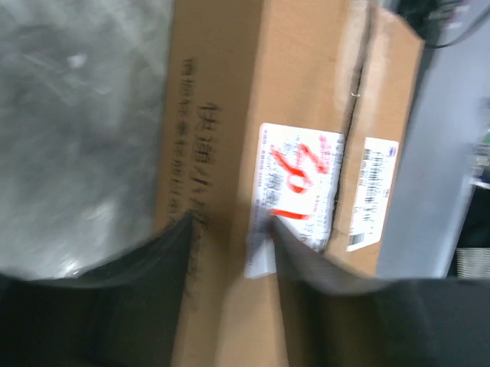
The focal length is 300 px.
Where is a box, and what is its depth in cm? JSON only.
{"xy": [264, 70], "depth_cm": 12.6}
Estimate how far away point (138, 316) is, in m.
0.077
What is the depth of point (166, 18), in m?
0.188
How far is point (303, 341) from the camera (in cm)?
7.3
